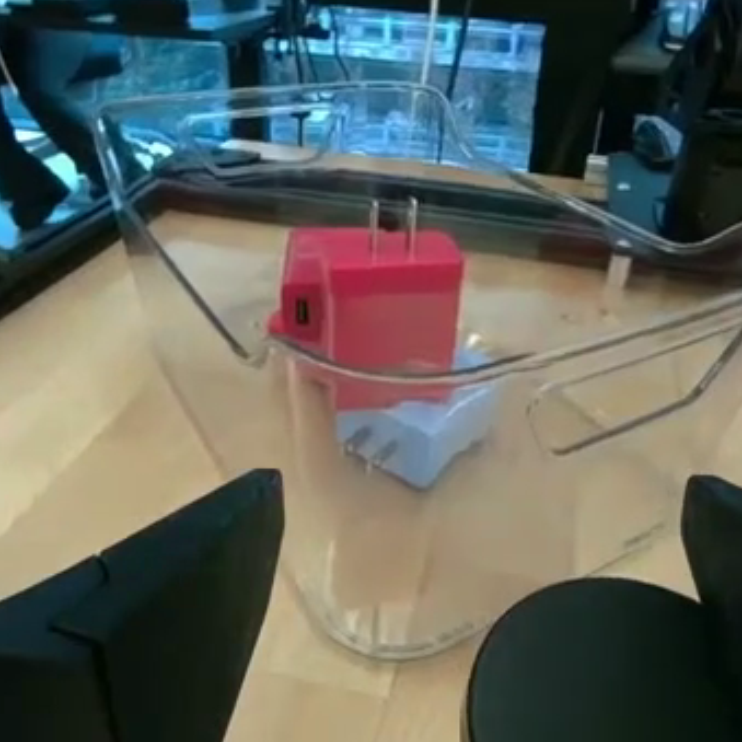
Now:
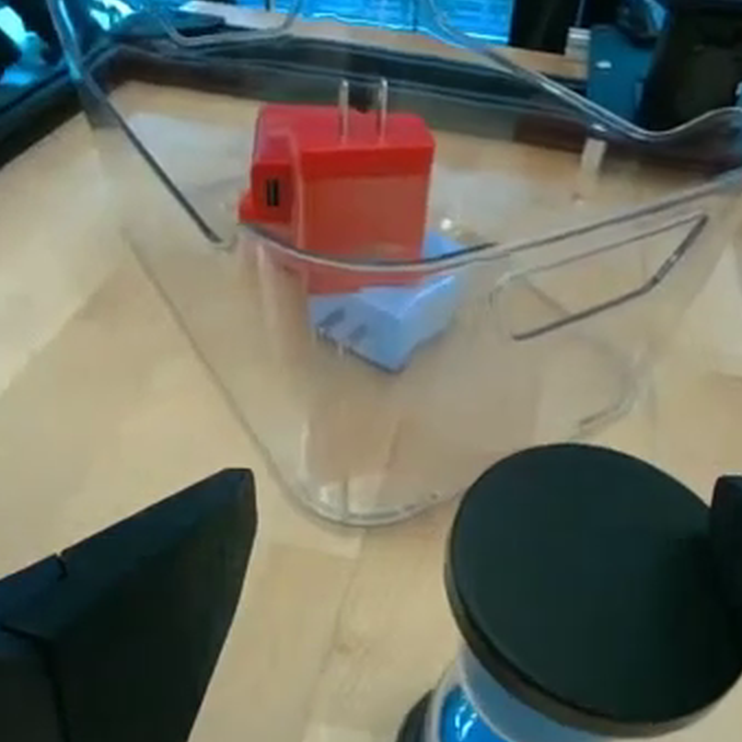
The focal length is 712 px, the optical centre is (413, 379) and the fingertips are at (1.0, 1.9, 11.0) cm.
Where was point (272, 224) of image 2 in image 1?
[301, 340]
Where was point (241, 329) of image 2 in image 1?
[268, 447]
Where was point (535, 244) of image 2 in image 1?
[569, 354]
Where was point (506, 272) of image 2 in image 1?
[542, 384]
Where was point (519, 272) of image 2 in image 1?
[555, 384]
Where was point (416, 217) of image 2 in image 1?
[447, 331]
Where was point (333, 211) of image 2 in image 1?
[363, 326]
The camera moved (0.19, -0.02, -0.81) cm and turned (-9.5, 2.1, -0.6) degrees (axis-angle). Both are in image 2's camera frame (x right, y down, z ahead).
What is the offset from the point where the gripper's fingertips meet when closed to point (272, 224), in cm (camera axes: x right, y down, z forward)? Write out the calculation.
Match in image 1: (301, 340)
Lens distortion: small
With the camera's turn undone = (301, 340) rotated by (9.5, -2.1, 0.6) degrees = (272, 217)
Disparity in y = 217 − 224 = -7 px, too small to triangulate
Depth ≈ 28.9 cm
Right of the camera = (x − centre x) × depth / focal length = (272 − 413) × 28.9 / 712 = -5.7 cm
Down from the camera = (y − centre y) × depth / focal length = (224 − 379) × 28.9 / 712 = -6.3 cm
From the fingertips = (right, down, depth) − fingertips = (-5.7, -6.3, 28.9) − (1.0, 1.9, 11.0) = (-6.7, -8.2, 17.9) cm
Between the fingers? no
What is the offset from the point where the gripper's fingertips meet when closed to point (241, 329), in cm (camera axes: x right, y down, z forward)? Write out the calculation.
Match in image 1: (268, 447)
Lens distortion: small
With the camera's turn undone = (268, 447) rotated by (9.5, -2.1, 0.6) degrees = (241, 327)
Disparity in y = 327 − 329 = -2 px, too small to triangulate
Depth ≈ 28.9 cm
Right of the camera = (x − centre x) × depth / focal length = (241 − 413) × 28.9 / 712 = -7.0 cm
Down from the camera = (y − centre y) × depth / focal length = (329 − 379) × 28.9 / 712 = -2.0 cm
From the fingertips = (right, down, depth) − fingertips = (-7.0, -2.0, 28.9) − (1.0, 1.9, 11.0) = (-8.0, -3.9, 17.9) cm
Between the fingers? no
